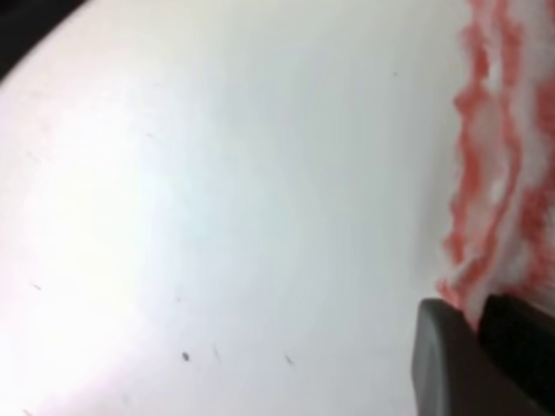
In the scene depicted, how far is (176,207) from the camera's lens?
0.602 ft

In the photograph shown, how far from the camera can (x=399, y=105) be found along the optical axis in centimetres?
13.3

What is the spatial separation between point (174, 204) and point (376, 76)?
83 mm

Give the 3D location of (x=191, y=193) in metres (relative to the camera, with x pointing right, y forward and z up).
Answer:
(-0.026, 0.178, 0.010)

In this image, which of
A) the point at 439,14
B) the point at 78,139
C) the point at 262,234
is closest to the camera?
the point at 439,14

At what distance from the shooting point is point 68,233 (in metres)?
0.22

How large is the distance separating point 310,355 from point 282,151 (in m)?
0.06

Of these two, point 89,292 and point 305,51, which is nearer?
point 305,51

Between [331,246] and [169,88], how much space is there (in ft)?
0.25

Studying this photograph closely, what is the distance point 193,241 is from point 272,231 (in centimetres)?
3.4

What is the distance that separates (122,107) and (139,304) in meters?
0.07

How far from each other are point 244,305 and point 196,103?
0.07m

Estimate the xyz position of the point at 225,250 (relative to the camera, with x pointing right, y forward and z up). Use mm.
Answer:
(-14, 175, -9)

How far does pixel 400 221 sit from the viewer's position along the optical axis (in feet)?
0.46

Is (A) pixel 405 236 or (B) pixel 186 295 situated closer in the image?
(A) pixel 405 236

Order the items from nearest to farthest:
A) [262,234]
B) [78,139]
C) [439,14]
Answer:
[439,14] < [262,234] < [78,139]

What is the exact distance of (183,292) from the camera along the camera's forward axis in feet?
0.63

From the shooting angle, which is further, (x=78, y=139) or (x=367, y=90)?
(x=78, y=139)

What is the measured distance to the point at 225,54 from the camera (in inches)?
6.27

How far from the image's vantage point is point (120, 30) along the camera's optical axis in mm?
180

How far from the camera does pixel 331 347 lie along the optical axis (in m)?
0.16

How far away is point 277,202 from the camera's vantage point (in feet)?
0.52

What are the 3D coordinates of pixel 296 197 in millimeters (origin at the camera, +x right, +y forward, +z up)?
(8, 155, 8)
